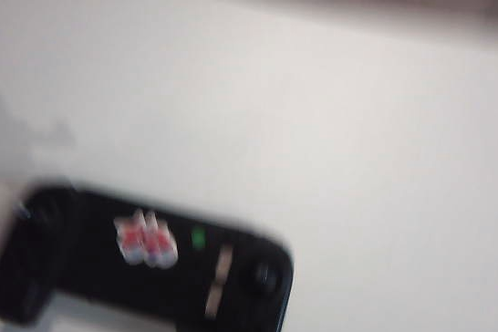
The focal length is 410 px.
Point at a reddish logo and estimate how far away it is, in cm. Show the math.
Pixel: (146, 241)
Opposite edges: (136, 211), (154, 266)
Span in the image = √((154 − 136)² + (266 − 211)²) = 58 px
True span ≈ 4.5 cm
Depth = focal length × true span ÷ span in the image = 410 × 4.5 ÷ 58 = 31.8 cm
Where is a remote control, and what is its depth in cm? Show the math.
Pixel: (133, 255)
Opposite edges: (7, 240), (281, 321)
Span in the image = √((281 − 7)² + (321 − 240)²) = 286 px
True span ≈ 21.5 cm
Depth = focal length × true span ÷ span in the image = 410 × 21.5 ÷ 286 = 30.8 cm
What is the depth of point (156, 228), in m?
0.32
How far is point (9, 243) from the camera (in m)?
0.32
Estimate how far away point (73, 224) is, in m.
0.32
